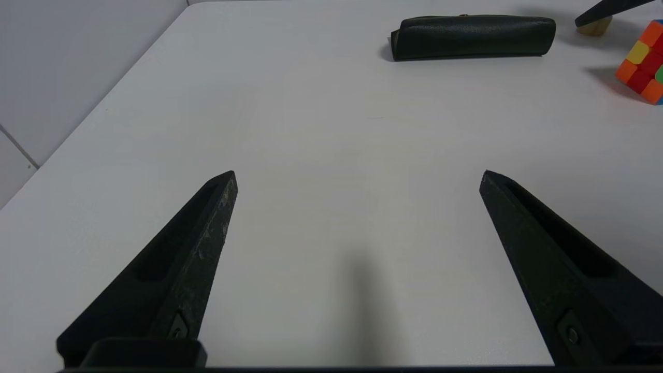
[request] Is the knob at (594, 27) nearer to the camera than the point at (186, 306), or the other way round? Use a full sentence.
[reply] Measured from the camera, the closer of the point at (186, 306) and the knob at (594, 27) is the point at (186, 306).
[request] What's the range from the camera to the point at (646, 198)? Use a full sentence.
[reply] The estimated depth of the point at (646, 198) from the camera is 22.3 cm.
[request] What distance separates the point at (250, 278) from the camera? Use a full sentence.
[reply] From the lens, the point at (250, 278) is about 18.9 cm away.
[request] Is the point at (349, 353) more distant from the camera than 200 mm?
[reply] no
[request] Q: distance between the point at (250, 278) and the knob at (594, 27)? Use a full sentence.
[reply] As the crow flies, the point at (250, 278) to the knob at (594, 27) is 50.6 cm.
